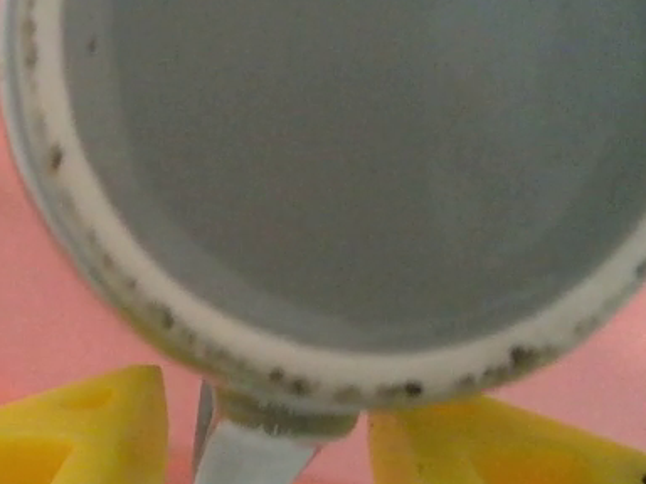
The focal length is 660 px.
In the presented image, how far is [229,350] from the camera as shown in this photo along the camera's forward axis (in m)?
0.048

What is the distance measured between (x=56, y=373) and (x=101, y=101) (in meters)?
0.115

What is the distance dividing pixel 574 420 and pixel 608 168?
13.2 cm

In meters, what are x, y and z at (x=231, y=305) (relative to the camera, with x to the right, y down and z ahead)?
(-0.007, 0.005, 0.050)

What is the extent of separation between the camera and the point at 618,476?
68mm

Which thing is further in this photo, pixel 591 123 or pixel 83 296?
pixel 83 296

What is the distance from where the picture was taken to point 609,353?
0.169 m

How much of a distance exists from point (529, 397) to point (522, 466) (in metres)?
0.098

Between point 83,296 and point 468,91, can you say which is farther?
point 83,296

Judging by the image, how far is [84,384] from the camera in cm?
8.2

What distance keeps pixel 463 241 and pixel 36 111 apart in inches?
1.39

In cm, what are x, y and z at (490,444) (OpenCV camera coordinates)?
(1.8, 2.1, 7.3)

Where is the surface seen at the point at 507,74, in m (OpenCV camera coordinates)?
(0.015, -0.014, 0.056)

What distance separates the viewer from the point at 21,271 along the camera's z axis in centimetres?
14.2

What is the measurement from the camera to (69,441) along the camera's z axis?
0.069m

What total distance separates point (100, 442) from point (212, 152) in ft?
0.117

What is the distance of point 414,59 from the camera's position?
0.181 feet

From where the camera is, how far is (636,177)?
0.053m

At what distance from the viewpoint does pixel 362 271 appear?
0.056 m
